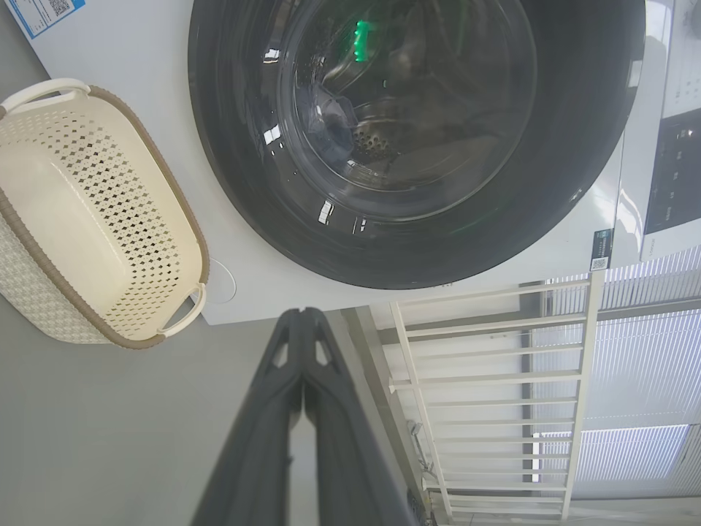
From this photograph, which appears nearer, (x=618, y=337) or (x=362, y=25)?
(x=362, y=25)

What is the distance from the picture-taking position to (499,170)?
0.436 m

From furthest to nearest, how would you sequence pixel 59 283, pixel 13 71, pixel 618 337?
pixel 618 337
pixel 13 71
pixel 59 283

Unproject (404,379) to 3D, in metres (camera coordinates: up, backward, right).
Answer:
(-0.605, -1.887, 0.274)

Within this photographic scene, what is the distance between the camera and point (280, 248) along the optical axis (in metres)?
0.479

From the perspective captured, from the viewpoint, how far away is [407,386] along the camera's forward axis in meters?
1.875

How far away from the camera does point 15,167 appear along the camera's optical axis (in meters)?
0.368

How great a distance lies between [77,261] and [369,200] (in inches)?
15.78

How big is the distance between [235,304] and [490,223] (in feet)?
1.368

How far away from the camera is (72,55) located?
38.8cm

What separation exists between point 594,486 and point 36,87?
9.463 ft

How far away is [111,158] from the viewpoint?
0.431m

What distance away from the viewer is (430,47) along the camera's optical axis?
41.2 centimetres

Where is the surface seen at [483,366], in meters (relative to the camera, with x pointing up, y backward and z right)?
(-0.488, -1.752, 0.619)

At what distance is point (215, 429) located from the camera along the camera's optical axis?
0.647 meters

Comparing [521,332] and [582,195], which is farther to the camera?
[521,332]

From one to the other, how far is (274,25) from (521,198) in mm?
335

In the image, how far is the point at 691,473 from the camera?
1.966m

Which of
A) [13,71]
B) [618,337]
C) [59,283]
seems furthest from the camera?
[618,337]

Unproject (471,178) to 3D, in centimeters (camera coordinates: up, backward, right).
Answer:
(10.3, -45.2, 14.8)

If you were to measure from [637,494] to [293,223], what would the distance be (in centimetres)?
275.3

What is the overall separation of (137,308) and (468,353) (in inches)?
61.77

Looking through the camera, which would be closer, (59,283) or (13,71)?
(59,283)
